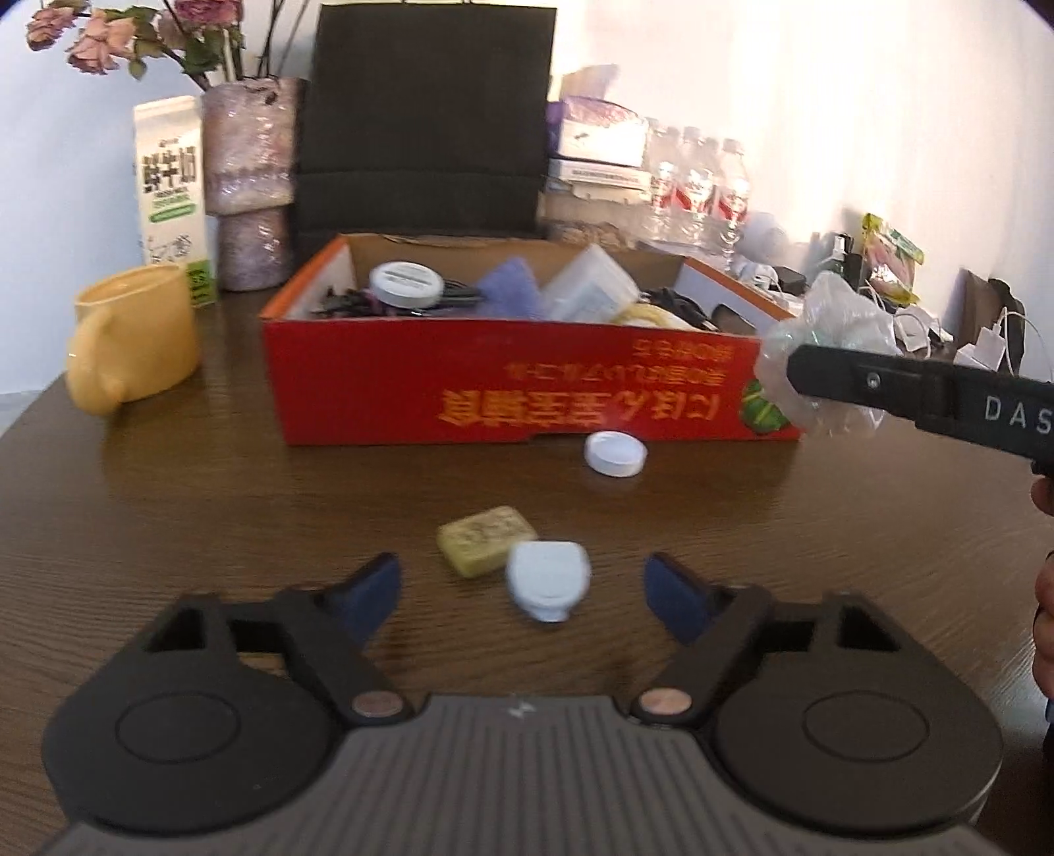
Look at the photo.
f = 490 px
### From the camera's view, the space between the yellow ceramic mug near (133, 346) and the small yellow block near (477, 542) lies on which side of the small yellow block near (477, 542), right or left?
left

### Would a person facing the camera see the small yellow block near (477, 542) to the left of the yellow ceramic mug near (133, 346)?
yes

### When adding a border on one side to centre the red cardboard box near (356, 382), which side is left without a border, right or left?
right

### Does the part of the red cardboard box near (356, 382) lie within pixel columns 0 to width / 2?
yes

